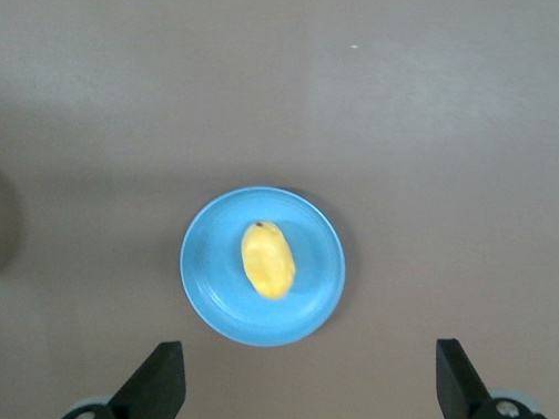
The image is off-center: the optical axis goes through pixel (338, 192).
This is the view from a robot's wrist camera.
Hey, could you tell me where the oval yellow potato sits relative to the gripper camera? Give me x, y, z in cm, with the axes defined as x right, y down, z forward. (-7.6, 7.5, 46.3)
